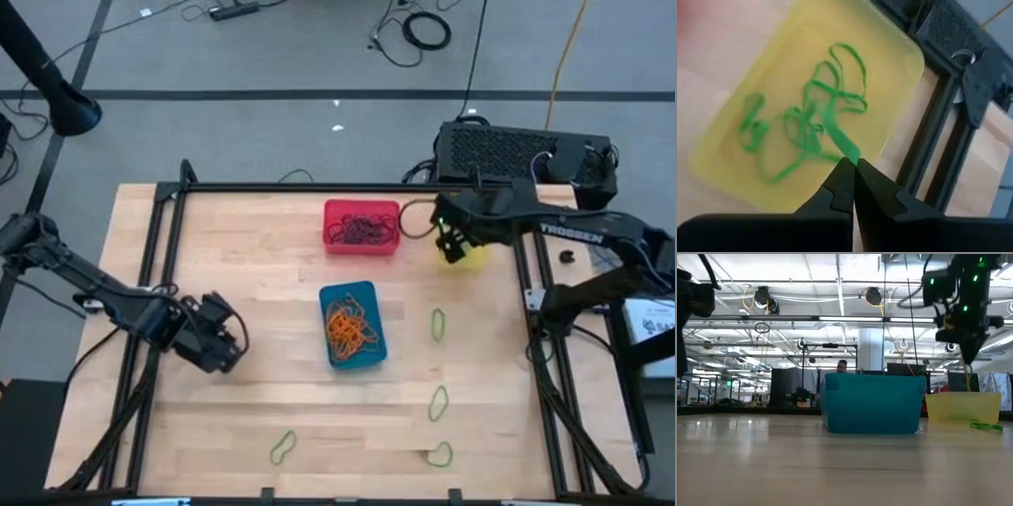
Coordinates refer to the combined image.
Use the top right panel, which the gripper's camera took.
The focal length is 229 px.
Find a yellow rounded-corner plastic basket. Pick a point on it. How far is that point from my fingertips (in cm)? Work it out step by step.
Where the fingertips would meet: pixel (856, 166), depth ≈ 10.9 cm
Yellow rounded-corner plastic basket: pixel (903, 59), depth ≈ 28.8 cm
Forward = object depth - fingertip depth = 28.8 - 10.9 = 17.9 cm
Right of the fingertips ≈ 7.7 cm
Down from the fingertips ≈ -10.4 cm
Distance = √(forward² + right² + down²) = √(17.9² + 7.7² + (-10.4)²) = 22.1 cm
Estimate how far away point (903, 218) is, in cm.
5.6
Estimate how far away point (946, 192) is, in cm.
29.8
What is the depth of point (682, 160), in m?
0.200
